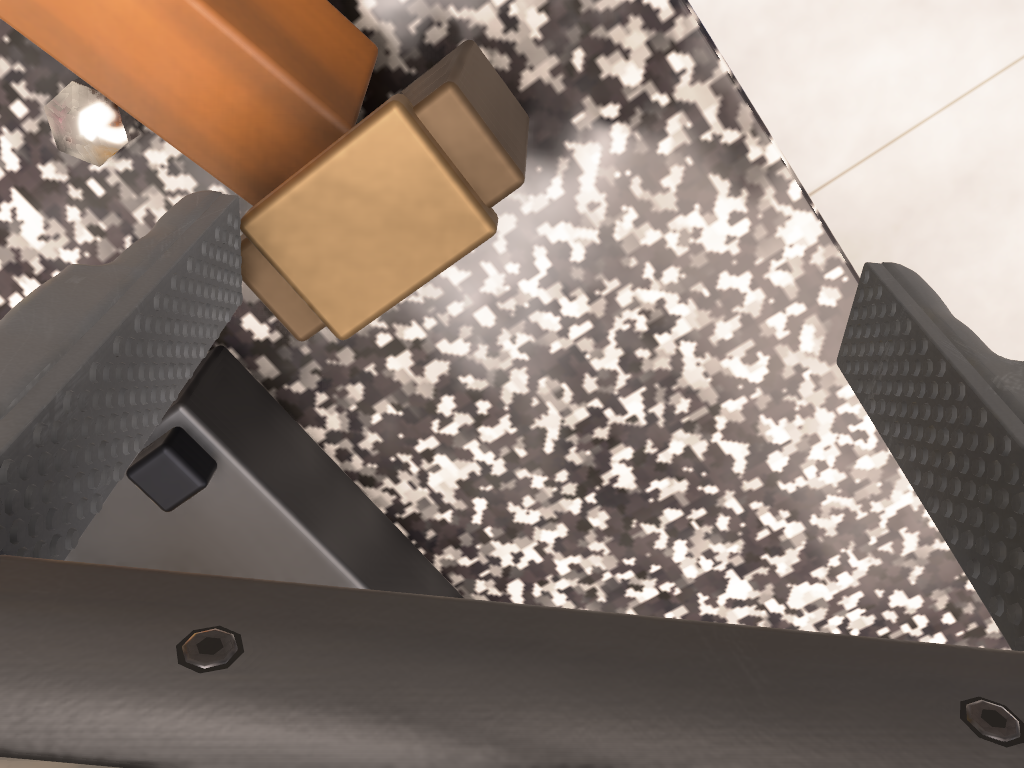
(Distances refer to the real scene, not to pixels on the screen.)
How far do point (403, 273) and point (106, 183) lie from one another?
11.1 centimetres

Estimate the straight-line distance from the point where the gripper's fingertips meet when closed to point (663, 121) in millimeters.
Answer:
74

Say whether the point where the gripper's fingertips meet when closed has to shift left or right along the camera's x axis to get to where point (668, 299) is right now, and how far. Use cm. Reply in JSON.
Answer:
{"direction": "right", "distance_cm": 3.7}

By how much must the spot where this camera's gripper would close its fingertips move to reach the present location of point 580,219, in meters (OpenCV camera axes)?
(0.011, -0.023, 0.060)

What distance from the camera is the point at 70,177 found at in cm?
26.6

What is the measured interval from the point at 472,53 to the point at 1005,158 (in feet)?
3.73

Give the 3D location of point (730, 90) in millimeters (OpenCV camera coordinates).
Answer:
(56, -75, 250)

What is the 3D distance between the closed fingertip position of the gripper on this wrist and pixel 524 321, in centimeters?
7.5

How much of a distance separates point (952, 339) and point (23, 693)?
0.498 ft

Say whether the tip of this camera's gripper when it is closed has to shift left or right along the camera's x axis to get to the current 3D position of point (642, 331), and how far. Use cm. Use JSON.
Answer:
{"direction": "right", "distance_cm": 3.0}

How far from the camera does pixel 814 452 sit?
0.979 feet

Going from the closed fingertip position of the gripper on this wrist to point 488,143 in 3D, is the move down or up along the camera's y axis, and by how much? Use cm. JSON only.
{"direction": "up", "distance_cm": 2.7}

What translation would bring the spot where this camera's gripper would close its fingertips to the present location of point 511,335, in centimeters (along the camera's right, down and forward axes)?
(-0.8, 0.8, 7.7)

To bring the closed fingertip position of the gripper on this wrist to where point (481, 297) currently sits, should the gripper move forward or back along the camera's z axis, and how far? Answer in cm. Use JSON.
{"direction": "forward", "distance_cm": 7.2}

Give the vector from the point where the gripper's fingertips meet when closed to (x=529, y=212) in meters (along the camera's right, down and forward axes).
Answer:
(-0.003, -0.025, 0.060)

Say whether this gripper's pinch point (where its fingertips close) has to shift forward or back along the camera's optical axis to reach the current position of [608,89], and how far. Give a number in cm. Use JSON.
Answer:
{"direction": "forward", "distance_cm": 4.4}

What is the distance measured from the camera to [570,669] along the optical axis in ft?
0.24

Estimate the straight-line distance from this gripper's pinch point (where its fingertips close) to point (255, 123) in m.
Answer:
0.07

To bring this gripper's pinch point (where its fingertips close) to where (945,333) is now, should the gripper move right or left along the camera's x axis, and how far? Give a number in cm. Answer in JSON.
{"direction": "right", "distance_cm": 6.8}

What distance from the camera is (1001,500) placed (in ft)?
0.46
